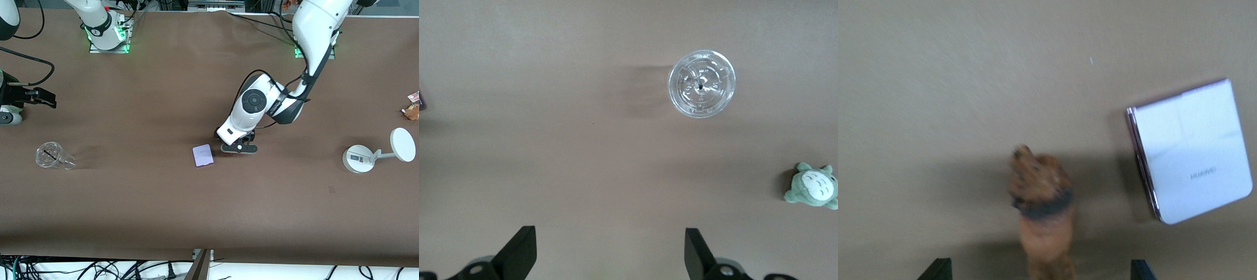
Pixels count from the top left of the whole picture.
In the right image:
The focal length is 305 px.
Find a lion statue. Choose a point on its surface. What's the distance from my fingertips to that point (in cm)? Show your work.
Where the fingertips would meet: pixel (1042, 266), depth ~ 16.4 cm
Lion statue: pixel (1041, 225), depth ~ 16.7 cm
Forward = object depth - fingertip depth = 16.7 - 16.4 = 0.3 cm
Right of the fingertips ~ 0.0 cm
Down from the fingertips ~ -2.1 cm
Distance = sqrt(forward**2 + right**2 + down**2) = sqrt(0.3**2 + 0.0**2 + (-2.1)**2) = 2.1 cm
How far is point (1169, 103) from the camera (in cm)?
20.2
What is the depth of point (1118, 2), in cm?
20.7
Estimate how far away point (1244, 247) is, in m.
0.239
